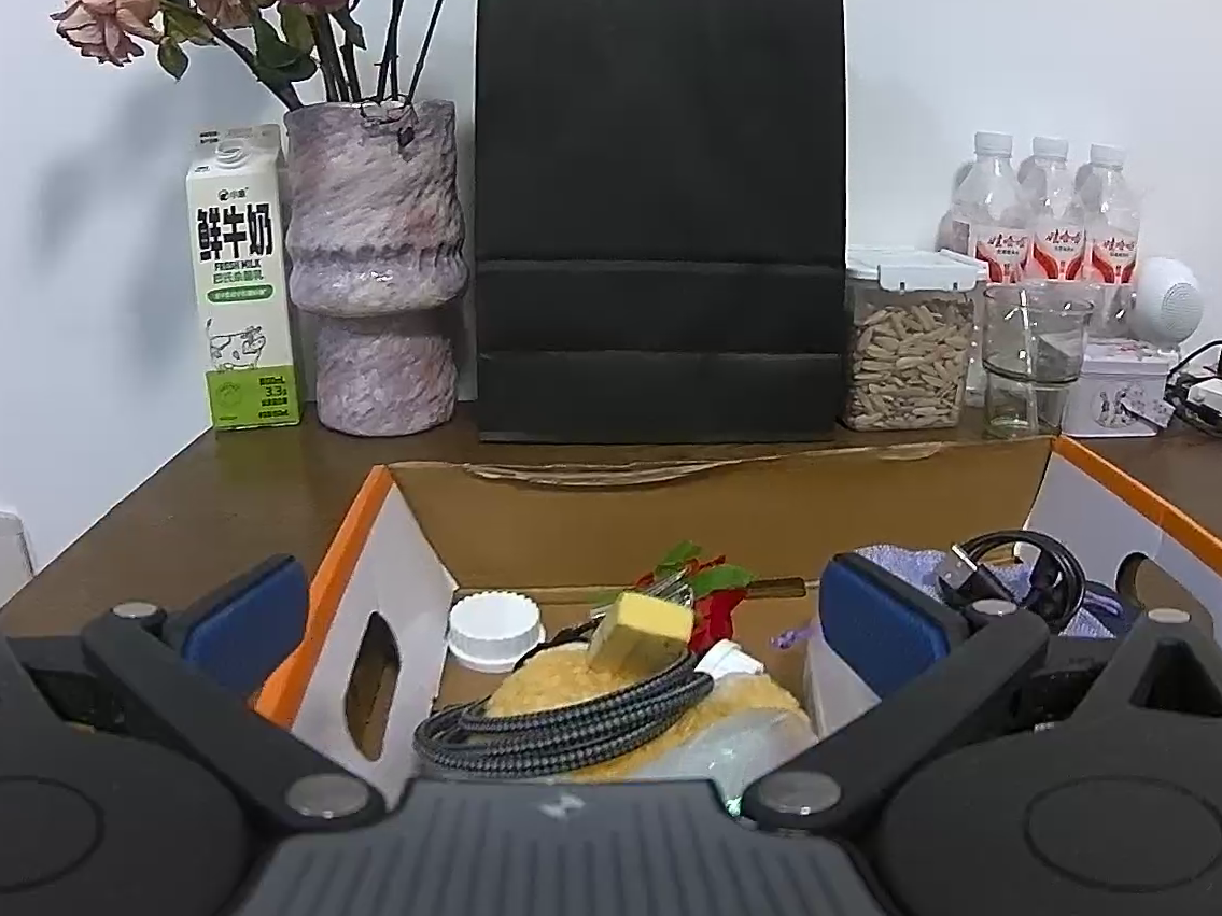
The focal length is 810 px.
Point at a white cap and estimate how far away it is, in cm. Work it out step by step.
Location: (491, 630)
Edges: (448, 631), (543, 631)
Size in pixels = 543 - 448 = 95 px
Physical size ≈ 3.9 cm
Distance from the camera = focal length * physical size / size in pixels = 810 * 3.9 / 95 = 33.3 cm
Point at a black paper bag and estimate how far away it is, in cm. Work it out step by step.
Location: (658, 125)
Edges: (476, 151), (844, 151)
Size in pixels = 844 - 476 = 368 px
Physical size ≈ 24.7 cm
Distance from the camera = focal length * physical size / size in pixels = 810 * 24.7 / 368 = 54.4 cm
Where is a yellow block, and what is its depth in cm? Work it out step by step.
Location: (646, 635)
Edges: (599, 625), (685, 650)
Size in pixels = sqrt((685 - 599)^2 + (650 - 625)^2) = 90 px
Physical size ≈ 2.4 cm
Distance from the camera = focal length * physical size / size in pixels = 810 * 2.4 / 90 = 21.6 cm
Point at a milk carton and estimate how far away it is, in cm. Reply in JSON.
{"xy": [234, 178], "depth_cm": 54.7}
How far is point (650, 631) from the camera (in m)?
0.203
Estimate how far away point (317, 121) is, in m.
0.508
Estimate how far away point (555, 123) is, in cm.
51.8
